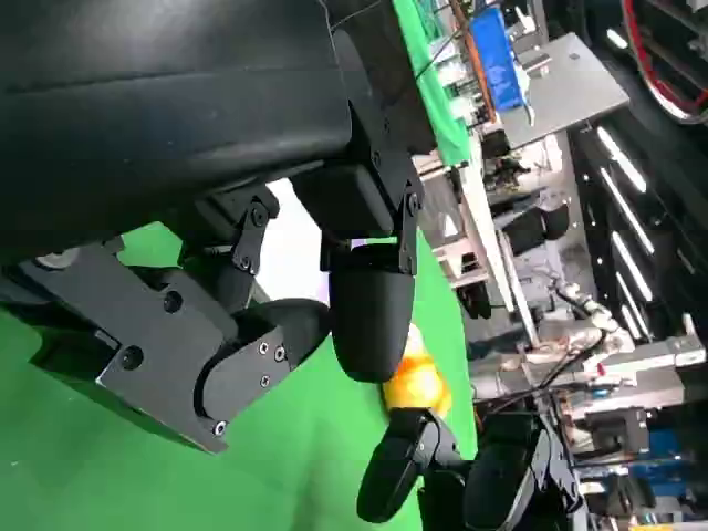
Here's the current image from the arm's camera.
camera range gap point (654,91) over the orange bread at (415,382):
487 cm
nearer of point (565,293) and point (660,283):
point (565,293)
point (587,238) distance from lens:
578 cm
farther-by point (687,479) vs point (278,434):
461 cm
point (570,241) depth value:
577 cm
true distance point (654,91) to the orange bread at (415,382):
643 cm
